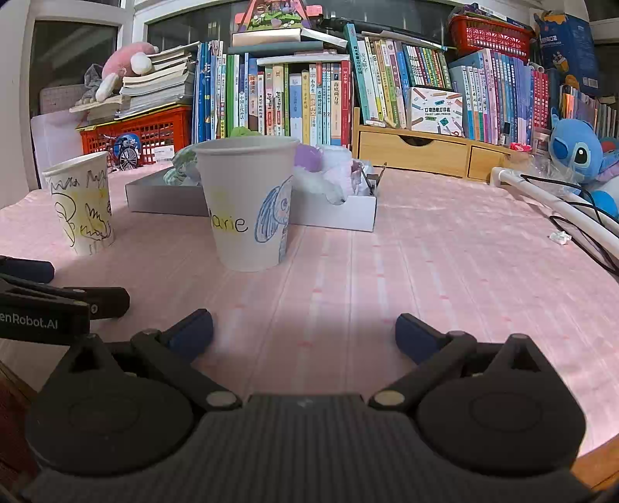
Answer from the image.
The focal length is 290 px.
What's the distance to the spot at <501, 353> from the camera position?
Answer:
69 mm.
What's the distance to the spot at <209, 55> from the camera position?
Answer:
500 mm.
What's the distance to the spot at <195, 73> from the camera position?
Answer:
527 mm.
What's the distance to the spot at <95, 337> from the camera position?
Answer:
73 mm.
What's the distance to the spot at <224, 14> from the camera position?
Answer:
676 mm.
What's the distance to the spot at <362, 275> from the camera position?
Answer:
202 mm.
